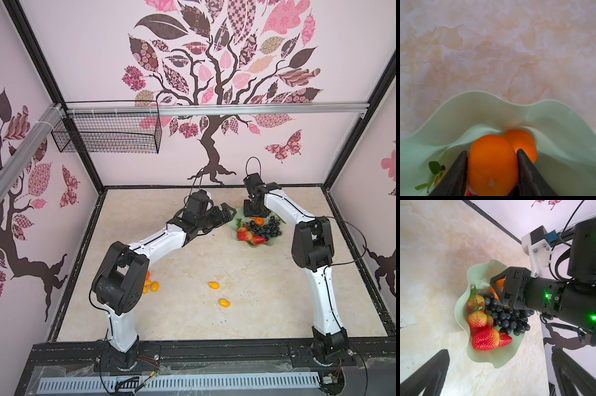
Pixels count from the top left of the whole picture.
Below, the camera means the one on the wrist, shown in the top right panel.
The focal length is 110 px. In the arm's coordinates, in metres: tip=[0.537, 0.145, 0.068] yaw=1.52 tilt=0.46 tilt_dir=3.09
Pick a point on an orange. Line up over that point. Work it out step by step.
Orange: at (492, 163)
Going straight down, the gripper lands at: (490, 156)
Error right in the picture ≈ 0.001 m
Error up in the picture ≈ 0.007 m (as if seen from straight overhead; perspective puts the point's pixel below the landing spot)
Picture right, in the arm's axes = (cos(yaw), sin(yaw)) = (cos(1.52), sin(1.52)) = (0.051, 0.999)
Picture up, in the arm's axes = (-sin(yaw), cos(yaw)) = (-0.999, 0.051)
Move = error right * picture right + error up * picture up = 0.001 * (0.051, 0.999) + 0.007 * (-0.999, 0.051) = (-0.007, 0.001) m
Target = tip + move = (0.537, 0.145) + (-0.007, 0.001) = (0.530, 0.146) m
Distance to move = sqrt((-0.007)^2 + 0.001^2) = 0.007 m
Lined up to begin with (within 0.02 m)? 0.007 < 0.02, so yes
